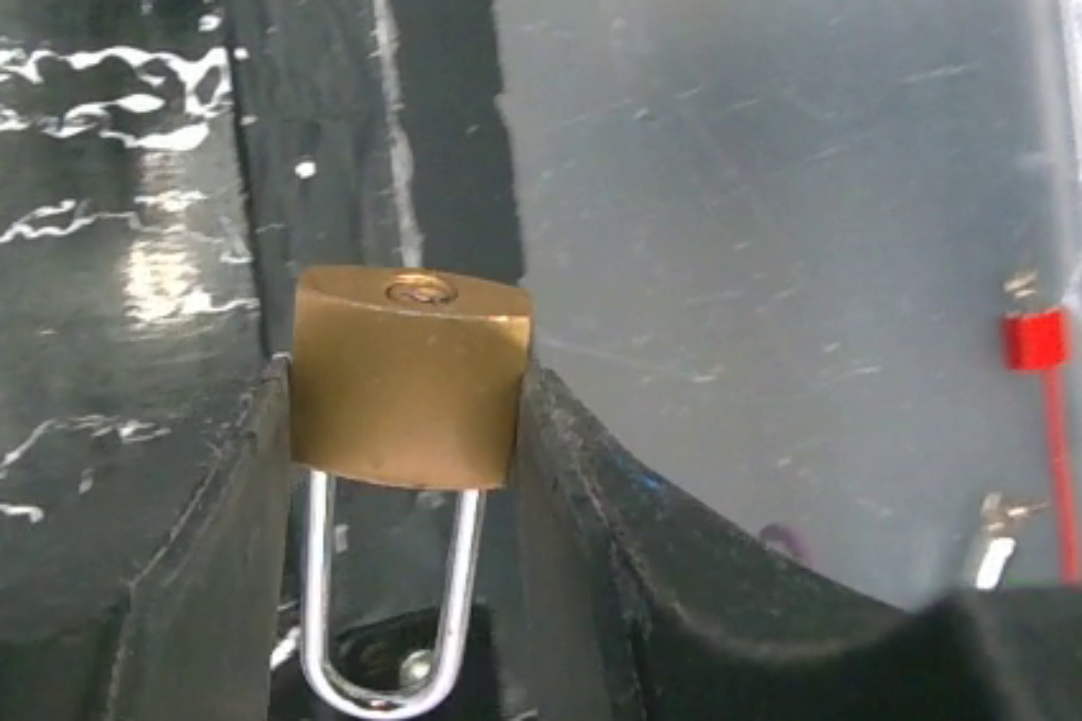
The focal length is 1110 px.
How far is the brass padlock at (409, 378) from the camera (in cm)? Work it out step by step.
True size ≈ 2.9 cm
Opposite edges: (291, 370), (519, 387)
Apparent size = √((519 − 291)² + (387 − 370)²) = 229 px
Depth = focal length × true size ÷ apparent size = 1110 × 2.9 ÷ 229 = 14.1 cm
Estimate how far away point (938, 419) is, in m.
0.589
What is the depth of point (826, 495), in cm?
55.4
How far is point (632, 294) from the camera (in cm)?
51.0
